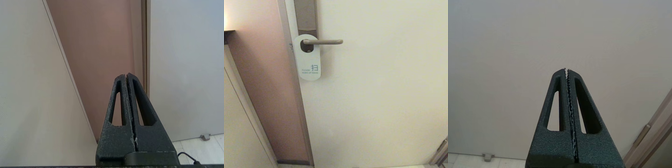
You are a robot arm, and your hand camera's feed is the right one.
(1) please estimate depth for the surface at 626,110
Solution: The surface at 626,110 sits about 25.3 in away.
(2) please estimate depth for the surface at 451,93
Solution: The surface at 451,93 sits about 23.3 in away.
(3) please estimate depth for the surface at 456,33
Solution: The surface at 456,33 sits about 18.5 in away.
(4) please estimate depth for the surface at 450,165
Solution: The surface at 450,165 sits about 30.2 in away.
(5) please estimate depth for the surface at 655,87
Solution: The surface at 655,87 sits about 22.9 in away.
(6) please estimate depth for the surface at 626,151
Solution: The surface at 626,151 sits about 31.0 in away.
